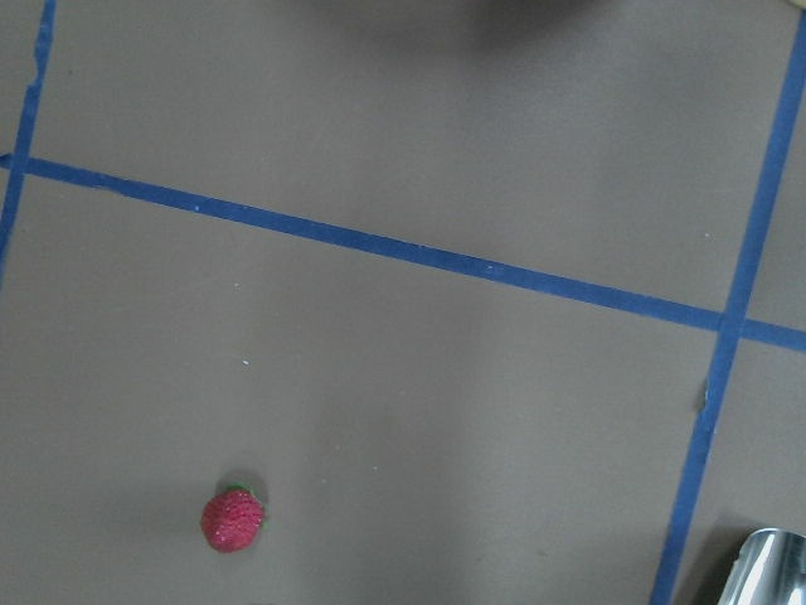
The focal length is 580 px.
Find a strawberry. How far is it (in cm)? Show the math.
Location: (233, 516)
Edges: (213, 499), (251, 541)
Apparent size = √((251 - 213)² + (541 - 499)²) = 57 px
Real size ≈ 3.0 cm
Depth = focal length × real size / apparent size = 580 × 3.0 / 57 = 30.5 cm
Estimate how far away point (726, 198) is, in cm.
28.7
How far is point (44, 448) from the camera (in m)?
0.336
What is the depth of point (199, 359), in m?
0.323
